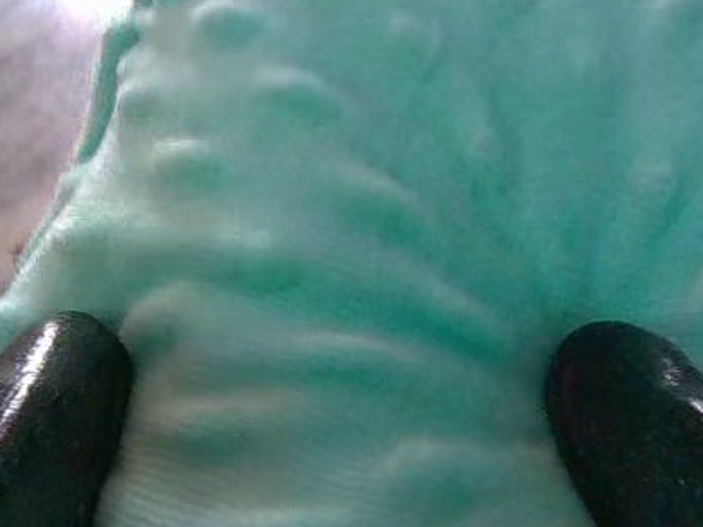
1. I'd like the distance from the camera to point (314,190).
~9.6cm.
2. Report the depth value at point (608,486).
~8.4cm.
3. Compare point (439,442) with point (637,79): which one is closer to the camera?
Point (439,442).
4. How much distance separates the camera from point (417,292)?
~9.6cm.
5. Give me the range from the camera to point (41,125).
~55.0cm.
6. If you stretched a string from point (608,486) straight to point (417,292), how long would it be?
~3.4cm.
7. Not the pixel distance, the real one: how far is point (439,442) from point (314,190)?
~3.8cm.
